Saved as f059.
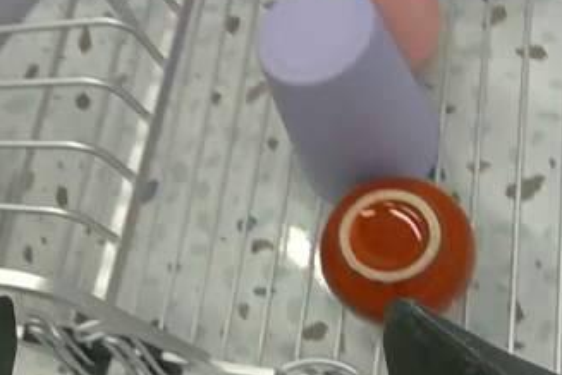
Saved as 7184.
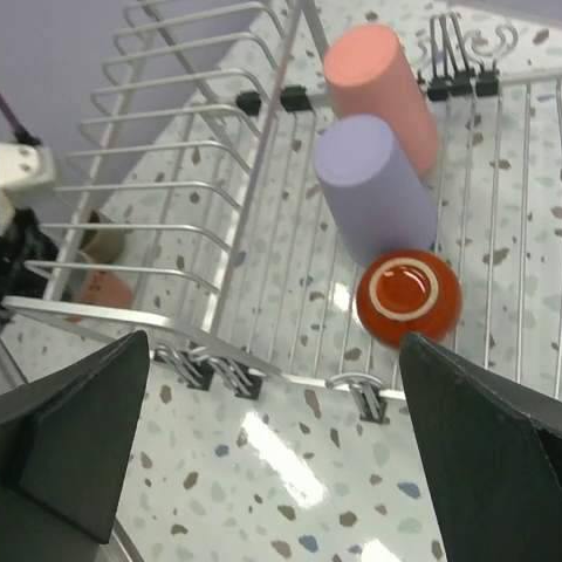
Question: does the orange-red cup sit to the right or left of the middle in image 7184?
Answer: right

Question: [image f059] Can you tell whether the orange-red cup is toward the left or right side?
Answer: right

